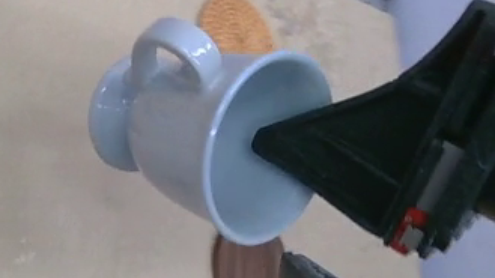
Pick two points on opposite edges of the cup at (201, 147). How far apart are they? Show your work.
Real size ≈ 6.7 cm
Edge pixels: (184, 207), (228, 54)
Apparent size = √((228 − 184)² + (207 − 54)²) = 159 px
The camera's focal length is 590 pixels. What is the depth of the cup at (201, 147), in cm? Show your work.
Distance = focal length × real size / apparent size = 590 × 6.7 / 159 = 24.9 cm
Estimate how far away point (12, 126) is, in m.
0.398
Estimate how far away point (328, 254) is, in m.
0.593
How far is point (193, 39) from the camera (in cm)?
22.4
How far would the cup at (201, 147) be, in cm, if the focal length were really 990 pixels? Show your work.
Distance = focal length × real size / apparent size = 990 × 6.7 / 159 = 41.7 cm
